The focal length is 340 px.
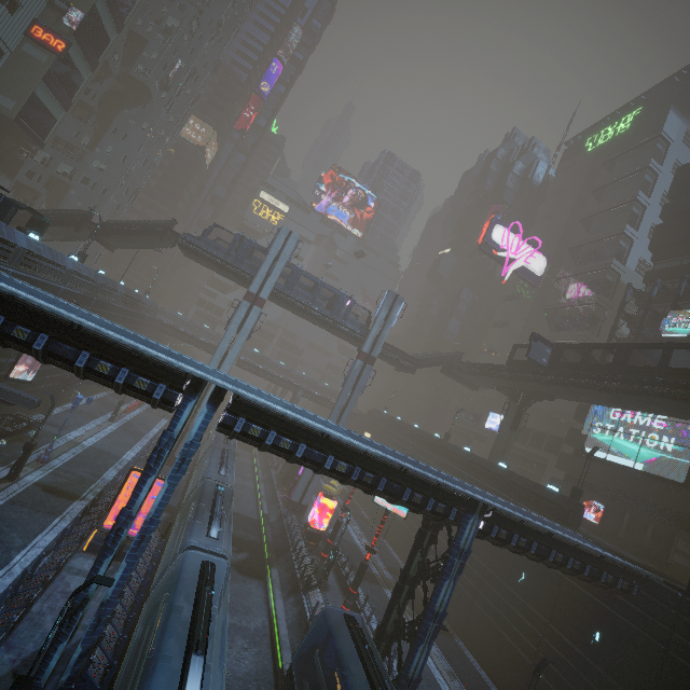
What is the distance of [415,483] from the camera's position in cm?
1545

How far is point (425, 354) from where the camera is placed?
1925 inches

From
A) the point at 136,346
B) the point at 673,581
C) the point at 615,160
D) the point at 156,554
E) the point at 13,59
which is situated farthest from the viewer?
the point at 615,160

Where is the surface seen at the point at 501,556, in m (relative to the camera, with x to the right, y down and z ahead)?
(12.93, 17.46, 28.44)

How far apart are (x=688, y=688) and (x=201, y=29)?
288 ft

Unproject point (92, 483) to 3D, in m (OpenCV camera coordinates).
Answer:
(-18.53, 10.15, 25.28)

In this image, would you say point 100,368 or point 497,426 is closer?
point 100,368

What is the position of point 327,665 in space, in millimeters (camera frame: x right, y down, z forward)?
(-725, 13066, 14055)

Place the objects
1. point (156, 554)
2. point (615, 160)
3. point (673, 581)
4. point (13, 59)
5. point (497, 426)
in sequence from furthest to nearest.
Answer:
point (615, 160), point (497, 426), point (13, 59), point (673, 581), point (156, 554)

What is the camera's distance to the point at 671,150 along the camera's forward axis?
54531 mm

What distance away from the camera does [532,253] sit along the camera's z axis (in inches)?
2419

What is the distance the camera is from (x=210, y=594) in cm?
1238

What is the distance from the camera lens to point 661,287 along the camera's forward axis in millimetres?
37625

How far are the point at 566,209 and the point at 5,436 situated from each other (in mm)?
83699

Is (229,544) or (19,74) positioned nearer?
(229,544)

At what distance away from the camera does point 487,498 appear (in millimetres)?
17797

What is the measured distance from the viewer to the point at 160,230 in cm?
3519

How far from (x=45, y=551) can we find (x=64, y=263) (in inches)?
748

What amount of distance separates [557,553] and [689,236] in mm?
40286

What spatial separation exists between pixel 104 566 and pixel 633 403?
35.8 meters

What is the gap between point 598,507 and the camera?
110 ft

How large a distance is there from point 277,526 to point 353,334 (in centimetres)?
2165

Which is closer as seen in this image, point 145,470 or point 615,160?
point 145,470
